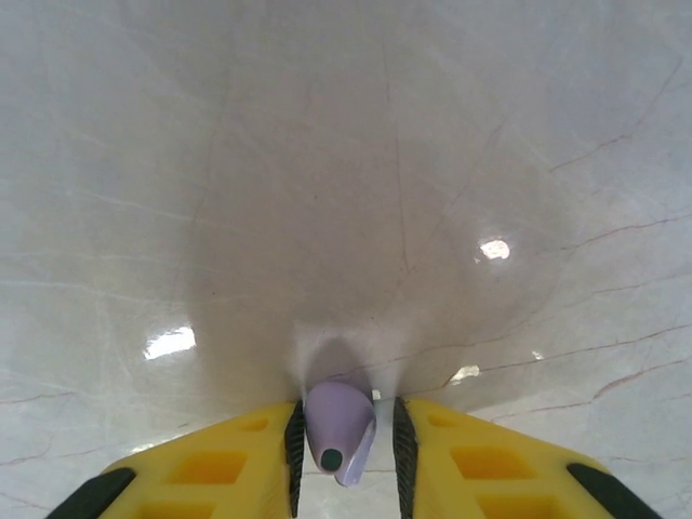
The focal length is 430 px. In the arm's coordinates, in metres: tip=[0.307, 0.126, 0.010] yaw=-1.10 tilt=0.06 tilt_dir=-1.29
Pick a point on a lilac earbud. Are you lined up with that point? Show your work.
Lilac earbud: at (335, 425)
Spot straight below the gripper: (347, 421)
Gap right in the picture ≈ -0.003 m
Gap up in the picture ≈ 0.008 m
Picture right, in the arm's axes = (cos(yaw), sin(yaw)) = (cos(-1.10), sin(-1.10)) = (0.454, -0.891)
Picture up, in the arm's axes = (-sin(yaw), cos(yaw)) = (0.891, 0.454)
Move = gap right · picture right + gap up · picture up = -0.003 · (0.454, -0.891) + 0.008 · (0.891, 0.454) = (0.006, 0.006) m
Goal = tip + move = (0.307, 0.126) + (0.006, 0.006) = (0.313, 0.132) m
Distance to move = √(0.006² + 0.006²) = 0.008 m
Lined up (within 0.02 m)? 0.008 < 0.02, so yes
